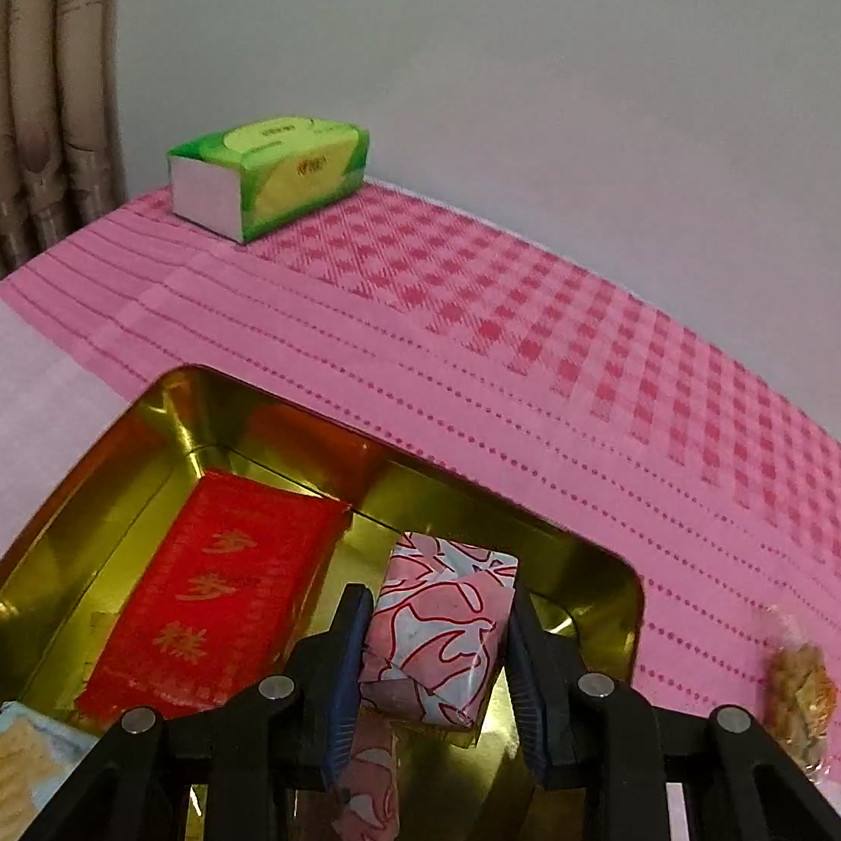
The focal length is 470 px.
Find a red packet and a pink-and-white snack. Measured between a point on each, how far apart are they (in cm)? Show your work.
Red packet: pixel (207, 621), depth ≈ 12.2 cm
Pink-and-white snack: pixel (431, 653), depth ≈ 9.8 cm
Offset across the image ≈ 6.6 cm
Depth offset = 12.2 − 9.8 = 2.4 cm
Distance = √(offset across the image² + depth offset²) = √(6.6² + 2.4²) = 7.0 cm
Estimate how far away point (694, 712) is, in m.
0.16
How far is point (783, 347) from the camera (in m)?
0.29
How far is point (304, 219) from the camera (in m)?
0.31
